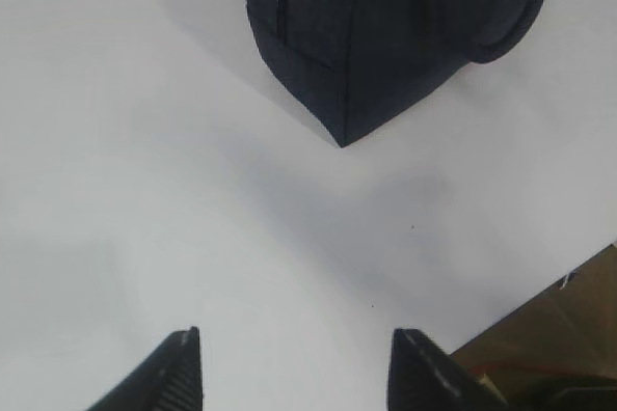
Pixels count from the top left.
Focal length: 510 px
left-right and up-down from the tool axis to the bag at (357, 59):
4.6cm right / 5.7cm up
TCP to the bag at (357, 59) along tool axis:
26.9cm
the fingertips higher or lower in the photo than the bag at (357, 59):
lower
